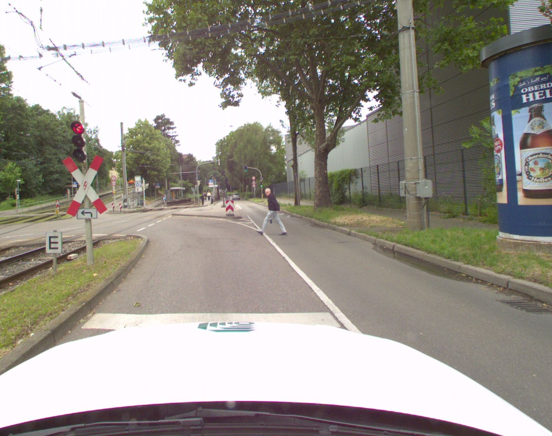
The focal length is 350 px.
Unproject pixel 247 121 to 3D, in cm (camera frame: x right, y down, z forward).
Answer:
(-667, -2058, 7404)

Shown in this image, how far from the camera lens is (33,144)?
5655 cm

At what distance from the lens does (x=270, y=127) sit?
74.4 metres

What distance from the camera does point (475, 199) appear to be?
544 inches

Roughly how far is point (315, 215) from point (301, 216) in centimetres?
273

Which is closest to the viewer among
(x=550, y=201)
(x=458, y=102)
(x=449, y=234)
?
(x=550, y=201)

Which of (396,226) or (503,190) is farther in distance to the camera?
(396,226)

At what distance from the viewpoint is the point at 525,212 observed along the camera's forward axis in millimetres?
7534

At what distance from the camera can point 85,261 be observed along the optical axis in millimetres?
7183

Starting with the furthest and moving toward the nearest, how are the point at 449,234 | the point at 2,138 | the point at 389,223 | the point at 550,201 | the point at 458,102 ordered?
the point at 2,138 > the point at 458,102 > the point at 389,223 > the point at 449,234 > the point at 550,201

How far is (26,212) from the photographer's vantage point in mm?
40927

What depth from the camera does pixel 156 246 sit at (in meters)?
9.70

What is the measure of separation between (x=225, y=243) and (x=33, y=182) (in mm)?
58341

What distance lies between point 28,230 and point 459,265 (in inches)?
821

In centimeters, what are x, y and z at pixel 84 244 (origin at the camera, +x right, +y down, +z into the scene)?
(-683, 94, 1146)

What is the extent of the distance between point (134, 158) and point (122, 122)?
42.4ft

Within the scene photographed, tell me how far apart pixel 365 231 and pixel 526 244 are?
501cm

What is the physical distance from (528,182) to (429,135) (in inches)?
598

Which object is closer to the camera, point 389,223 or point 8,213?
point 389,223

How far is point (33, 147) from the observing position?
56.8 metres

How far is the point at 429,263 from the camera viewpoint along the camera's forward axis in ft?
27.3

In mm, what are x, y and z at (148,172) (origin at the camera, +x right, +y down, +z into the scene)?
(-21541, -7457, 54948)

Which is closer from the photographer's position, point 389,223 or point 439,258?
point 439,258
